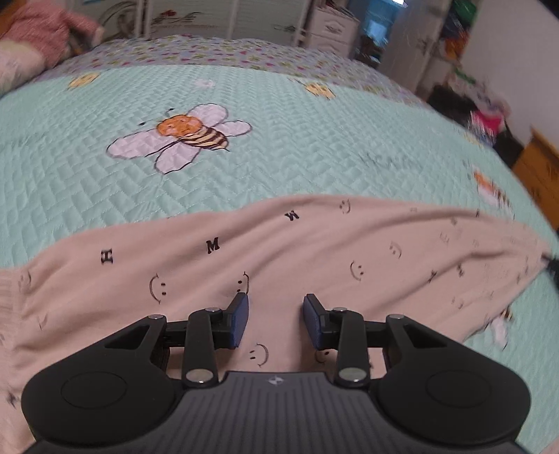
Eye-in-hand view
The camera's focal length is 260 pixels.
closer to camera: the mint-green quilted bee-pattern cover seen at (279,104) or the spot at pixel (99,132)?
The spot at pixel (99,132).
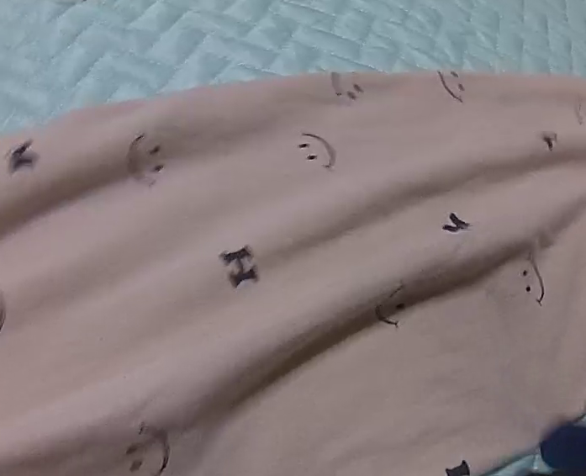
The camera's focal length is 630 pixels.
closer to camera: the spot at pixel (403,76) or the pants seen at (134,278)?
The pants seen at (134,278).
